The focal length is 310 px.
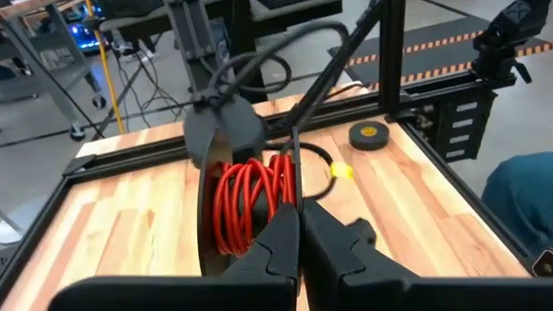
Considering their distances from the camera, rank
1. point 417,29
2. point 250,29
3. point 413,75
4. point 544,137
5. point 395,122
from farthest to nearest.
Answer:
point 417,29
point 413,75
point 544,137
point 250,29
point 395,122

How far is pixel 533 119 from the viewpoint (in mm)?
1685

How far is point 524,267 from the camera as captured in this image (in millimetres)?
374

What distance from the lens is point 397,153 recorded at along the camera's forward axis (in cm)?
58.6

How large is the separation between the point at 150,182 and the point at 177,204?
115 millimetres

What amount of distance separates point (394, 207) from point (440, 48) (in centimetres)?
255.4

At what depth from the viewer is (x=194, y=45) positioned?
1.119ft

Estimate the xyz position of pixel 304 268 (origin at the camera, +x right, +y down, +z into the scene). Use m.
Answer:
(0.008, 0.033, 0.090)

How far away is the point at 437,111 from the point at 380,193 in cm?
31.1

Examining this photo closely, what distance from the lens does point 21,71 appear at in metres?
3.18

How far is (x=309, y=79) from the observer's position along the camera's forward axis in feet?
8.67

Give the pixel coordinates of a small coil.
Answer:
(249, 202)

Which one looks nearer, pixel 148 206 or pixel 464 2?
pixel 148 206

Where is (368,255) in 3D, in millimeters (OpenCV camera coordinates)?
(20, 22, 66)

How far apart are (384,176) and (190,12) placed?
399 mm

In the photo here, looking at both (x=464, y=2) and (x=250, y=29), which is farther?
(x=464, y=2)

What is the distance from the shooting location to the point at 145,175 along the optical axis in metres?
0.68

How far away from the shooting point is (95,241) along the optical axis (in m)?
0.54
